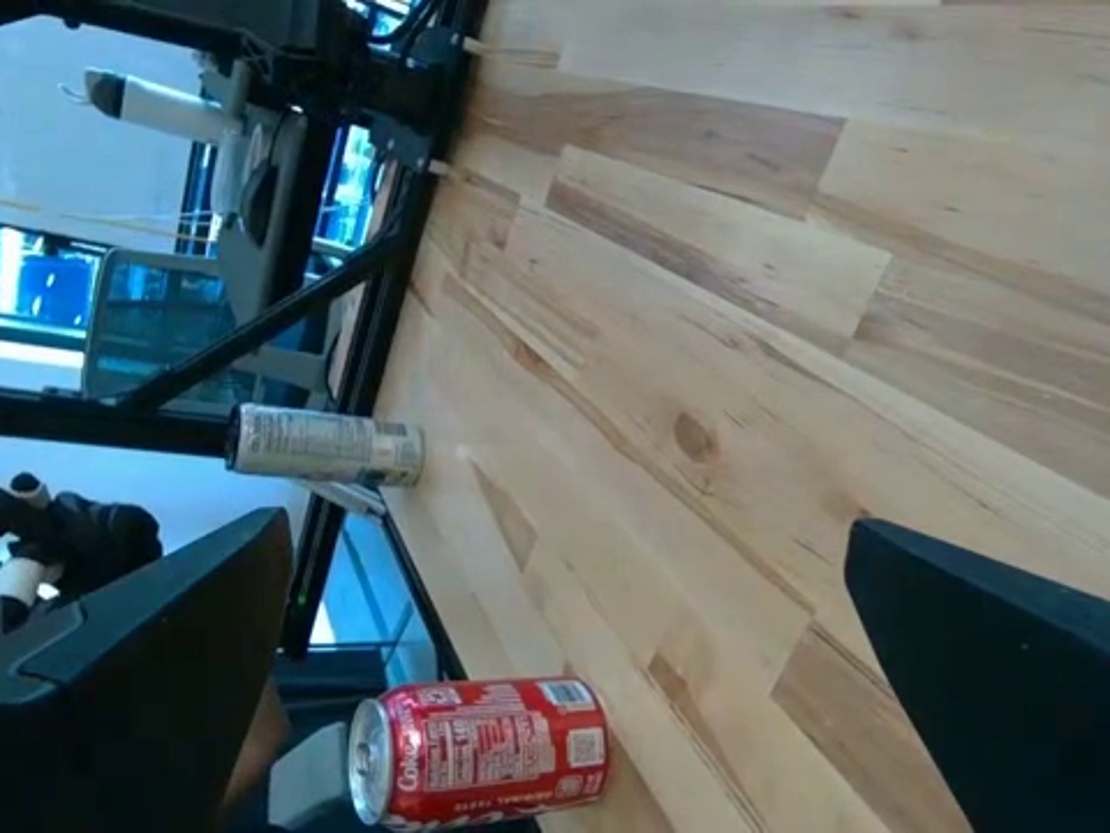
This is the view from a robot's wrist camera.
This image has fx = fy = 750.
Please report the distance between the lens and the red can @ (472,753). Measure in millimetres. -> 346
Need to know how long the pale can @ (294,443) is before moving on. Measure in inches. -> 6.3
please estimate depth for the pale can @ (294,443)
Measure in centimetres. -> 62.4
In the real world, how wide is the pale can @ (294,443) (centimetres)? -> 5.5
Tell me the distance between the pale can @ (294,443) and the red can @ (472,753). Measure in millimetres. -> 349
